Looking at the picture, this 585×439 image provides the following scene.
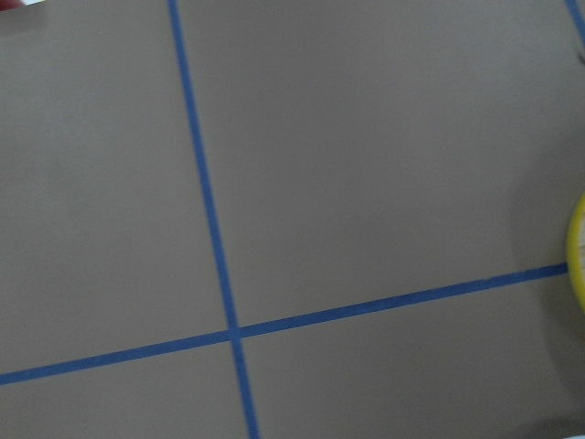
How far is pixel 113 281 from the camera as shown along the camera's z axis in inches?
16.68

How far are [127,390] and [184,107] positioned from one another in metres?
0.29

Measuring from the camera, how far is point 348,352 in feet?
1.30

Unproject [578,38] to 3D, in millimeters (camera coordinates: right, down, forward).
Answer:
(285, -182, 420)

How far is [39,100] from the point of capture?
458 mm

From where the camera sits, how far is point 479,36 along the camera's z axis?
0.43m

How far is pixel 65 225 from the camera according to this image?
1.431 feet

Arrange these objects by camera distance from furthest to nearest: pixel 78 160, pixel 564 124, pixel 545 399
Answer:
pixel 78 160 > pixel 564 124 > pixel 545 399

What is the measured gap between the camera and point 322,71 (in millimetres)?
438

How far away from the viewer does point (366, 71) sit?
0.43 meters

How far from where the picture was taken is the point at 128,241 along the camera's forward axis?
0.43m

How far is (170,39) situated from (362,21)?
20.5 centimetres

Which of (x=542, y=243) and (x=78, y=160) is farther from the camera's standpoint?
(x=78, y=160)

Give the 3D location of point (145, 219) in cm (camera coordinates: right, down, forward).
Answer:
(-14.9, -0.1, 43.0)

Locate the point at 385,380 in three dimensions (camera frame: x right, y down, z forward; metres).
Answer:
(0.085, 0.147, 0.391)

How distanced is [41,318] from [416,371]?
36.9cm

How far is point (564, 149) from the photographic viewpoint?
0.41m

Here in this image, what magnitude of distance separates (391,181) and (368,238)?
61 millimetres

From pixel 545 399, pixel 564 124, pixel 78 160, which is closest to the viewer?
pixel 545 399

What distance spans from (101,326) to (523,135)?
0.45 m

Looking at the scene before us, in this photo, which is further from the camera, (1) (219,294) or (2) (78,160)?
(2) (78,160)

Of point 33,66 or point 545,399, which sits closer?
point 545,399

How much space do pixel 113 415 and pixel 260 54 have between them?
389 mm
